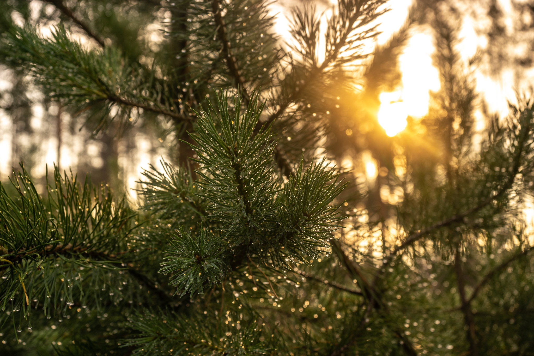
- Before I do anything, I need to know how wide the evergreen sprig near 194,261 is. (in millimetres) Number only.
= 80
